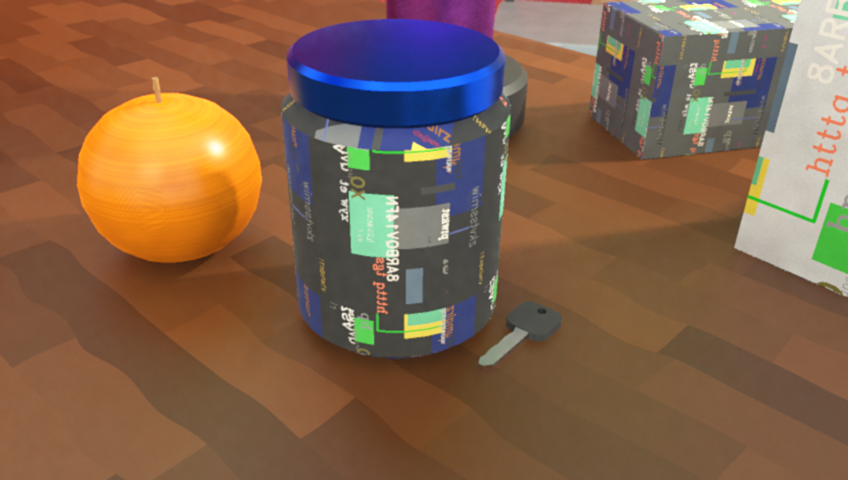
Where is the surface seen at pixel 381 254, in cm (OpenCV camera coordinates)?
(-1.4, 0.5, 25.4)

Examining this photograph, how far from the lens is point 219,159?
308mm

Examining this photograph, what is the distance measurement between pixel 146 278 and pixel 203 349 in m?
0.059

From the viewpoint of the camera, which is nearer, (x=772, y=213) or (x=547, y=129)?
(x=772, y=213)

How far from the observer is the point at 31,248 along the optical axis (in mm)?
348

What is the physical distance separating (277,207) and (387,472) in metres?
0.181

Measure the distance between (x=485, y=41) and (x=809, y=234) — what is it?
0.170 metres

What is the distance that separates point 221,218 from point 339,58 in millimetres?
100

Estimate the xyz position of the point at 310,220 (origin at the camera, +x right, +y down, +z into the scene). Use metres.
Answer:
(-0.039, -0.007, 0.262)

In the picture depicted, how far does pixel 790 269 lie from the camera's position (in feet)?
1.109

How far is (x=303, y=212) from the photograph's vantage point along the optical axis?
26.3 centimetres

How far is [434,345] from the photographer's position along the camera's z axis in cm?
27.8

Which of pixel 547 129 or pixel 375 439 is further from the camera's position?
pixel 547 129

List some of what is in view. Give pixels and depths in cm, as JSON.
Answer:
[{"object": "jar", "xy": [396, 182], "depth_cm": 24.0}]

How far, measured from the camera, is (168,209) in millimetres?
300

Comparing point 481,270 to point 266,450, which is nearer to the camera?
point 266,450

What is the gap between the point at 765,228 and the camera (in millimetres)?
340

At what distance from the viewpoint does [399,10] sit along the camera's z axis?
1.403 feet
